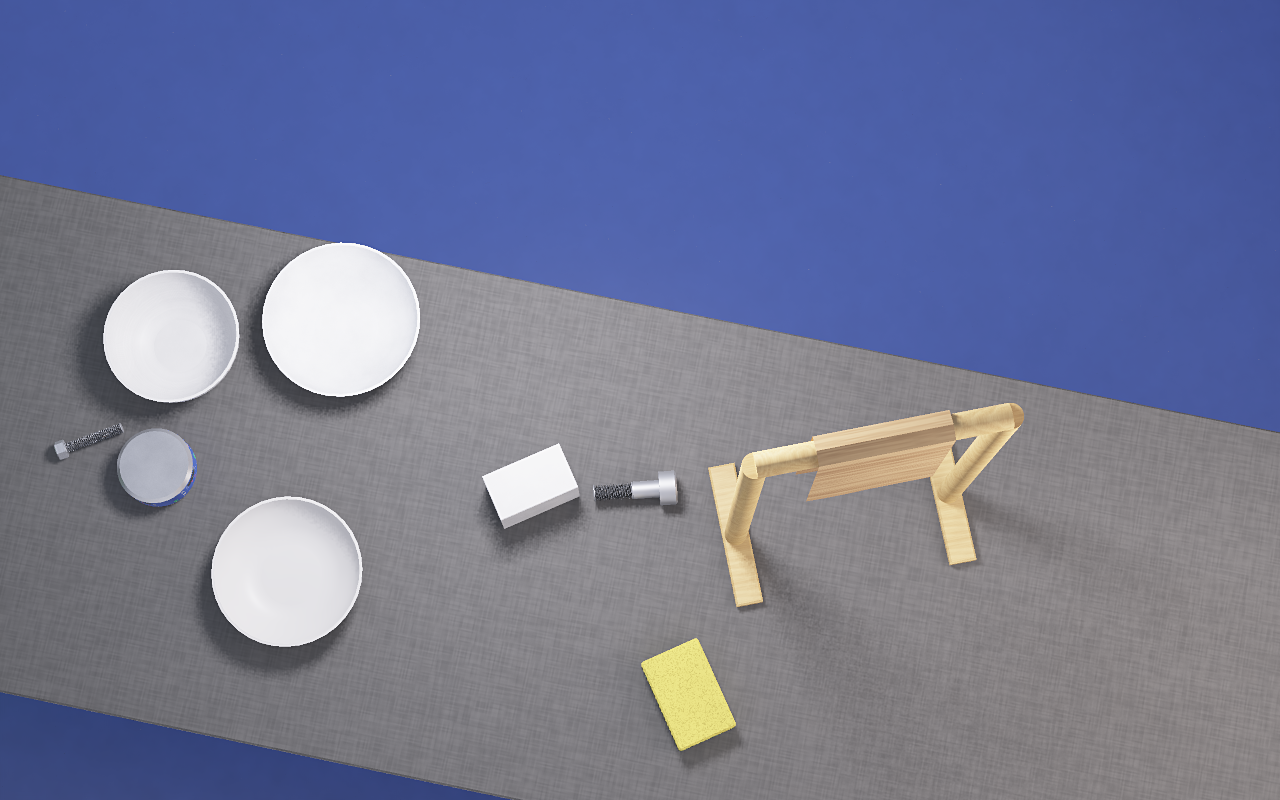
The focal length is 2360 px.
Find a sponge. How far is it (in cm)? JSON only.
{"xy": [688, 694], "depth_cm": 259.4}
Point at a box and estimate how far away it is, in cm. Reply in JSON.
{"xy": [531, 486], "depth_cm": 259.8}
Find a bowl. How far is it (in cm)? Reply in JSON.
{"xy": [171, 336], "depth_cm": 269.6}
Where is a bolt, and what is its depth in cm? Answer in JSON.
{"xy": [85, 440], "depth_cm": 266.2}
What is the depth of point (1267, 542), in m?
2.65
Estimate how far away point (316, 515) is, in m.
2.64
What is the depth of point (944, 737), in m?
2.61
